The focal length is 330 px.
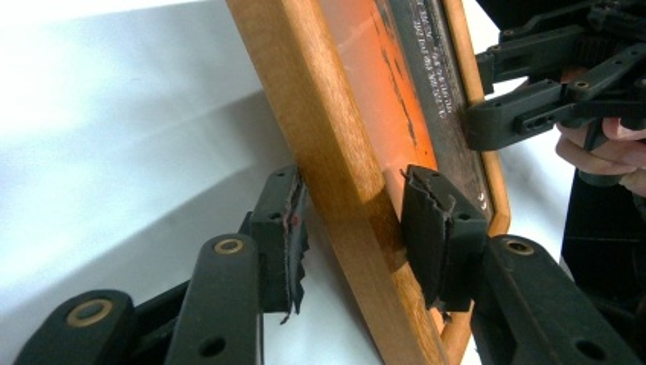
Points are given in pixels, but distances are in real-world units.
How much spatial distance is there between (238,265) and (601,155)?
23.9 centimetres

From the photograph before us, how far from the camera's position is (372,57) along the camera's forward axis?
4.09 inches

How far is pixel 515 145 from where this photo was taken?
0.942 feet

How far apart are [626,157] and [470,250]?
0.194 m

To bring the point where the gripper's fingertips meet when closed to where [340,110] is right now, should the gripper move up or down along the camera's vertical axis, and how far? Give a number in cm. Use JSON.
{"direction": "up", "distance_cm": 2.5}

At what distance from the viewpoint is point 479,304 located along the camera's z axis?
7.2 cm

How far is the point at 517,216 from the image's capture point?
0.788 feet

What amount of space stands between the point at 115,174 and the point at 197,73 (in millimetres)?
56

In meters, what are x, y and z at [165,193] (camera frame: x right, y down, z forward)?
(-0.053, 0.004, 0.112)

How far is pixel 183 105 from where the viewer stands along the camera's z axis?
12.8 centimetres

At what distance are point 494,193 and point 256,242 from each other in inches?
6.04

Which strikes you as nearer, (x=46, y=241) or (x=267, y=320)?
(x=46, y=241)

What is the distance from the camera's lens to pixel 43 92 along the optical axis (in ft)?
0.339

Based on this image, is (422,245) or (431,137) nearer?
(422,245)

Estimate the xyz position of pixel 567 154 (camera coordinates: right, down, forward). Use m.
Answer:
(0.168, -0.019, 0.223)

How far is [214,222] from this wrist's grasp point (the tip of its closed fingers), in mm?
50

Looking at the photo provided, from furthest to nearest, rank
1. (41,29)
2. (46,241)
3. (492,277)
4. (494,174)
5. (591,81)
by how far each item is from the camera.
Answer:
(494,174)
(591,81)
(41,29)
(46,241)
(492,277)

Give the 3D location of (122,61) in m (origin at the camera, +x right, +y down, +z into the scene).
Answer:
(-0.074, -0.045, 0.122)

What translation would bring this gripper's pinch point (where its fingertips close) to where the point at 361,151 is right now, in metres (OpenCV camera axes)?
(0.000, -0.015, -0.026)

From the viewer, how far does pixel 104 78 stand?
0.116 metres

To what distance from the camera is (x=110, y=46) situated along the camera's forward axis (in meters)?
0.122

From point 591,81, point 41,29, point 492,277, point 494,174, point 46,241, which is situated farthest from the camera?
point 494,174

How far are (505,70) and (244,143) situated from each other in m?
0.158

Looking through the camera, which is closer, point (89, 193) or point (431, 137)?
point (89, 193)

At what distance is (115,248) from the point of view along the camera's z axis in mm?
97

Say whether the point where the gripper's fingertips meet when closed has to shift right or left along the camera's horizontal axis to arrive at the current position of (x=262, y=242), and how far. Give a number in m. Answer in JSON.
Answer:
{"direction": "left", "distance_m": 0.024}

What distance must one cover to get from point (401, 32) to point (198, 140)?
0.284ft
